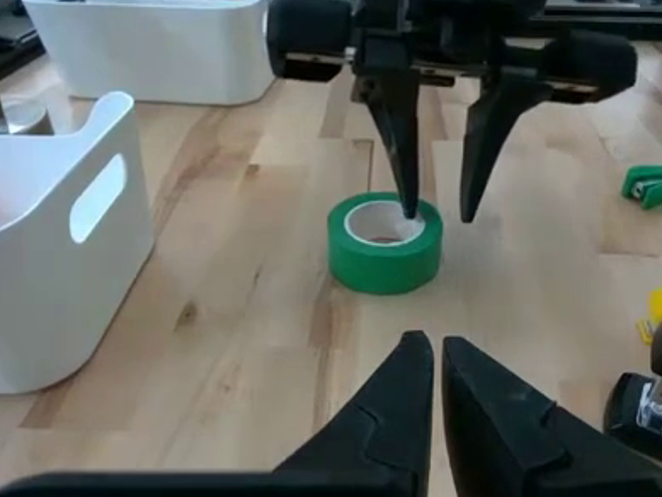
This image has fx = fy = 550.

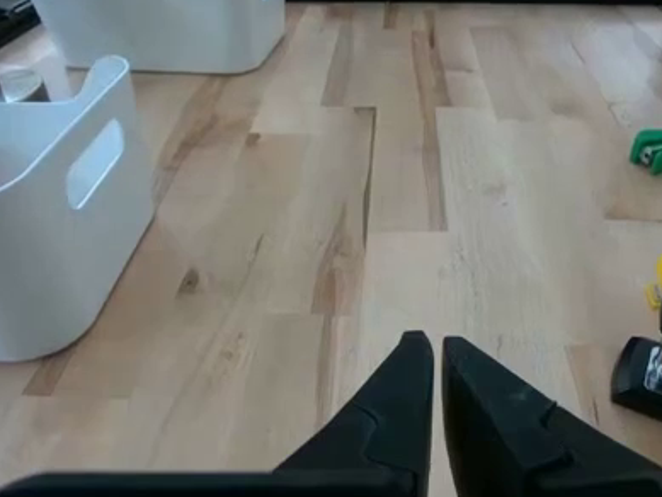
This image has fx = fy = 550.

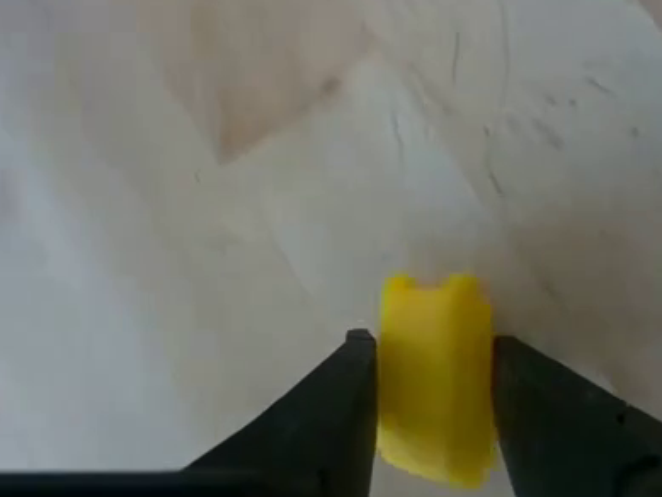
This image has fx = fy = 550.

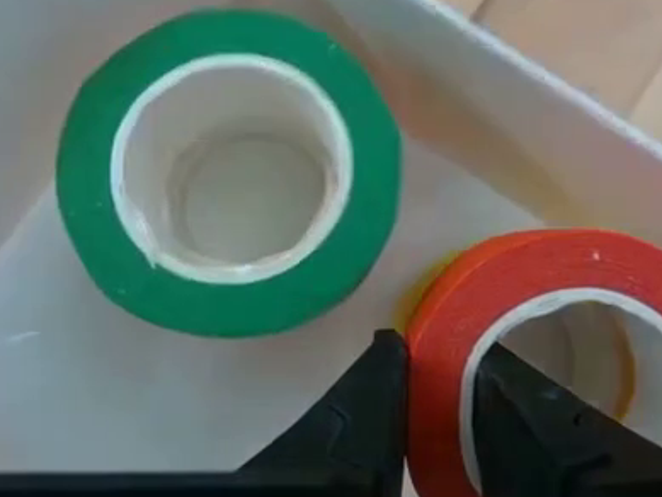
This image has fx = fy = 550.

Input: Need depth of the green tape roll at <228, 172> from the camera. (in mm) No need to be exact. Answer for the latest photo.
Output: 148 millimeters
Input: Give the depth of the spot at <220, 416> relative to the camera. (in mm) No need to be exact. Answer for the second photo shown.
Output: 211 millimeters
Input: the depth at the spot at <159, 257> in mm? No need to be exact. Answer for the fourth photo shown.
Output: 97 millimeters
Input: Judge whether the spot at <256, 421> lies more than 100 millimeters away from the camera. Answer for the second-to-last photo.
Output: no
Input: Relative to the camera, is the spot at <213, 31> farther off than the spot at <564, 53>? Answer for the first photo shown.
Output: yes
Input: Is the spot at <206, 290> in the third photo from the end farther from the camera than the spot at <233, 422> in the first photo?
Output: yes
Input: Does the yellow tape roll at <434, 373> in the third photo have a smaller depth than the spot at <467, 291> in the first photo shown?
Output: yes
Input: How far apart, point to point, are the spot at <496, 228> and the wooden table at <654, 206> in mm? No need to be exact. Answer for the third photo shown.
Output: 29 millimeters
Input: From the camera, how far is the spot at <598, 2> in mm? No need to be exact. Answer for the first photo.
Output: 673 millimeters
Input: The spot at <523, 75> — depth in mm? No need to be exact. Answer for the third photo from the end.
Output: 457 millimeters
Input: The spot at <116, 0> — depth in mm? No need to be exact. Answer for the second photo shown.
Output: 452 millimeters
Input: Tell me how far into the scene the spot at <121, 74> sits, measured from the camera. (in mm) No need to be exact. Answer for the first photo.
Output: 487 millimeters
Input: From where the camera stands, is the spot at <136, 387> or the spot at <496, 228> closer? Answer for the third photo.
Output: the spot at <496, 228>
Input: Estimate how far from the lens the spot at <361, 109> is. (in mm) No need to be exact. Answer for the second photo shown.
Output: 418 millimeters
